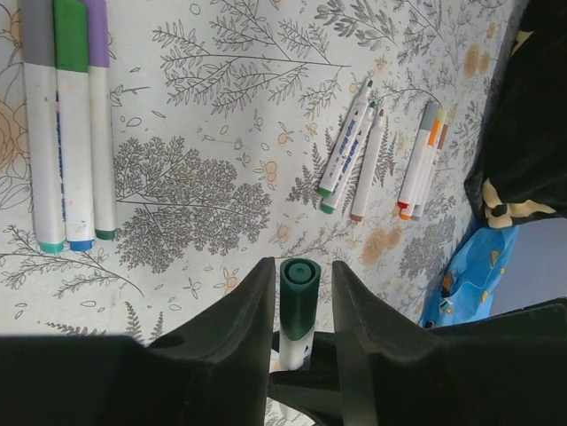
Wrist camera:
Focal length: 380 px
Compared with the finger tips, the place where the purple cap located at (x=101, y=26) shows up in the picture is higher.
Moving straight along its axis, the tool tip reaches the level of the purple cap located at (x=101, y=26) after 10.4 centimetres.
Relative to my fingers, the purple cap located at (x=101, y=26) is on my left.
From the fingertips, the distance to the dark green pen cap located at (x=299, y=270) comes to 2.7 centimetres.
